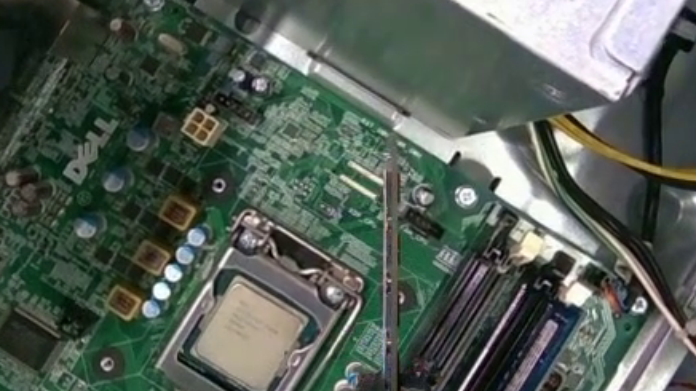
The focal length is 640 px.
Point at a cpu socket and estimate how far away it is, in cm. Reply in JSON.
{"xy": [257, 327], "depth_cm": 22.1}
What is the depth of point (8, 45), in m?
0.166
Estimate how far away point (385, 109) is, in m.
0.234
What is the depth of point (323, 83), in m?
0.235
